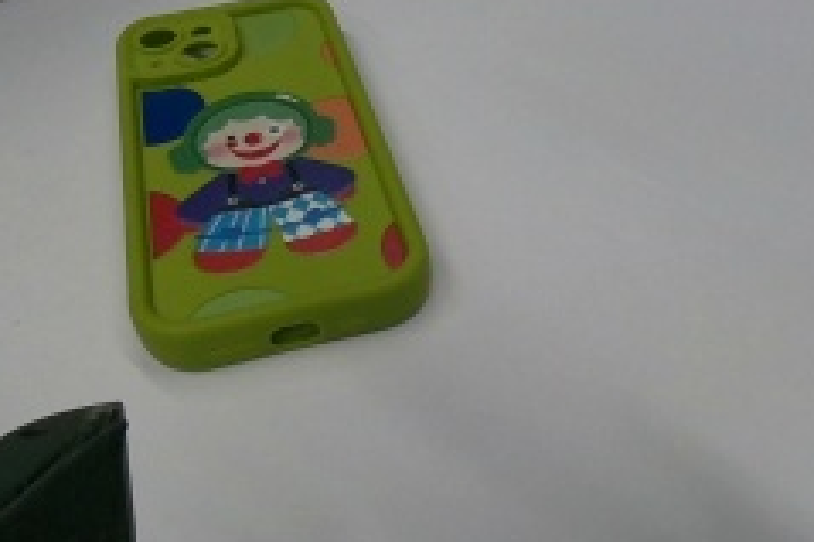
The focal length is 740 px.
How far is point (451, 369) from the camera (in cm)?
18.0
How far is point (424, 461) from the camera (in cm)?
16.6
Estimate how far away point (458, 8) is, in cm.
27.9
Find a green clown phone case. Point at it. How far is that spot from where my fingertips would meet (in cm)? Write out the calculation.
Where the fingertips would meet: pixel (474, 415), depth ≈ 11.2 cm
Green clown phone case: pixel (274, 230), depth ≈ 19.6 cm
Ahead = object depth - fingertip depth = 19.6 - 11.2 = 8.4 cm
Right of the fingertips ≈ -4.6 cm
Down from the fingertips ≈ -4.4 cm
Straight-line distance = √(ahead² + right² + down²) = √(8.4² + (-4.6)² + (-4.4)²) = 10.5 cm
